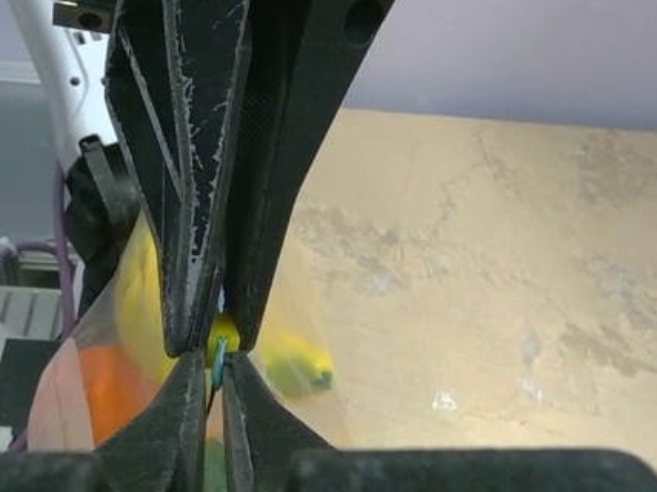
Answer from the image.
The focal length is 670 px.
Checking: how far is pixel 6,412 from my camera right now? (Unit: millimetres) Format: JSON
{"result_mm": 405}
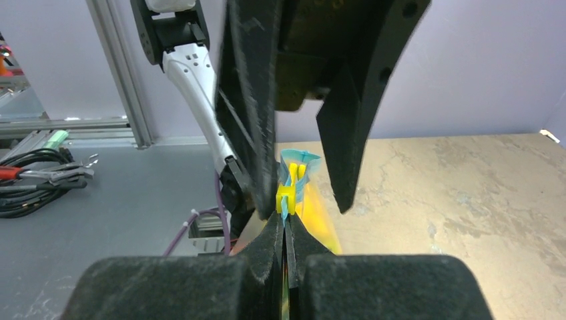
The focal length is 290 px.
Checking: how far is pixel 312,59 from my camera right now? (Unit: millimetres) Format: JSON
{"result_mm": 165}
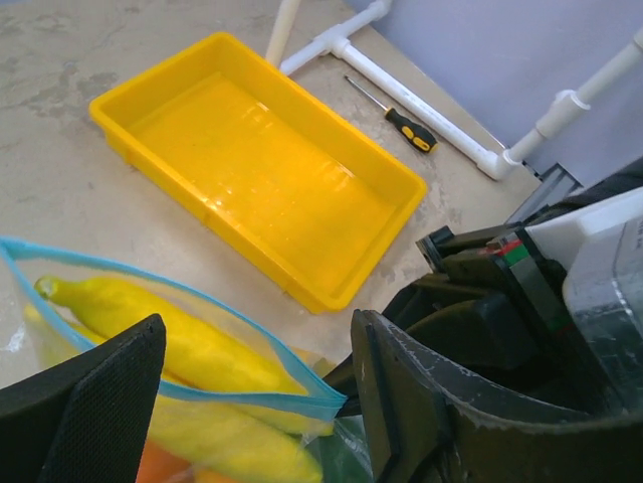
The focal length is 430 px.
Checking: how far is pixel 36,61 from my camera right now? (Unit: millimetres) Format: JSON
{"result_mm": 550}
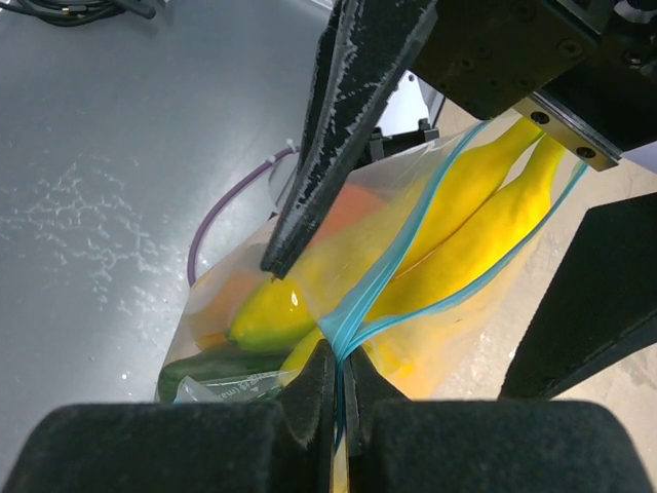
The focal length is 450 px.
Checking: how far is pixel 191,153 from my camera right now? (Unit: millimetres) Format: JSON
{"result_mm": 497}
